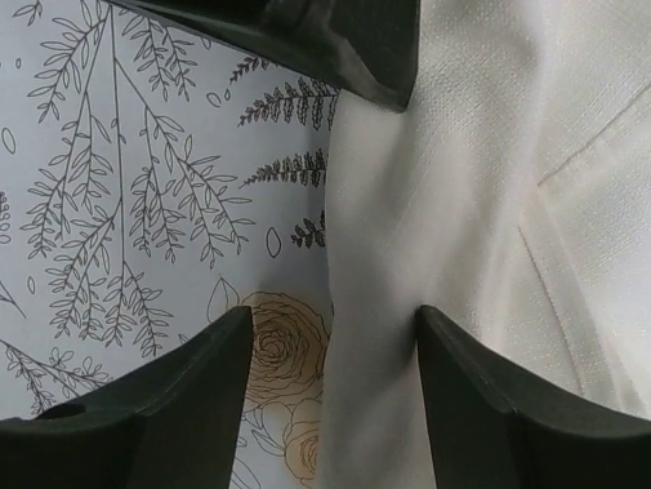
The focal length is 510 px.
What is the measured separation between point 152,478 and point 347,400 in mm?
89

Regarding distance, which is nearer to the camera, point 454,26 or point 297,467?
point 454,26

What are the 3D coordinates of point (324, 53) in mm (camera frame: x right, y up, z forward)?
(0, 26, 70)

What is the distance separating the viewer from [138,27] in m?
0.151

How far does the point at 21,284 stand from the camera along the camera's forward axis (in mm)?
171

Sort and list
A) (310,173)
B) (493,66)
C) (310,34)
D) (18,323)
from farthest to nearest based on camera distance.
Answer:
(18,323) > (310,173) > (493,66) > (310,34)

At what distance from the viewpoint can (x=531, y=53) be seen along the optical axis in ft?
0.429

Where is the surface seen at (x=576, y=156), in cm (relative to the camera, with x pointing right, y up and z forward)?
(7.3, 2.5, 14.4)

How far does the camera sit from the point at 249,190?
6.17 inches

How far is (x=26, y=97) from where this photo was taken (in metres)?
0.159

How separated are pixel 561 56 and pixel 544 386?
0.320 ft

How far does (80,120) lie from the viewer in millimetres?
158

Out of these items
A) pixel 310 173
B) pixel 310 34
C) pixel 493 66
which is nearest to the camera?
pixel 310 34

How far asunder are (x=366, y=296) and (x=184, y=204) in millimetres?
64

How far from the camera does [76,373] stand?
17.6 cm

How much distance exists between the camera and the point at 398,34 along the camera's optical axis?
0.107 m

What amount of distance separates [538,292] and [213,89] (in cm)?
11.5

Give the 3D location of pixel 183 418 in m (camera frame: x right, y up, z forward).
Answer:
(-0.024, -0.029, 0.085)

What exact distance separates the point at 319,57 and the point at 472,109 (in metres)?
0.077

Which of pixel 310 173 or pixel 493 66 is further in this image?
pixel 310 173

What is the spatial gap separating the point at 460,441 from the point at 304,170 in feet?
0.293

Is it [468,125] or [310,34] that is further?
[468,125]

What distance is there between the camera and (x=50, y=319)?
0.173 m
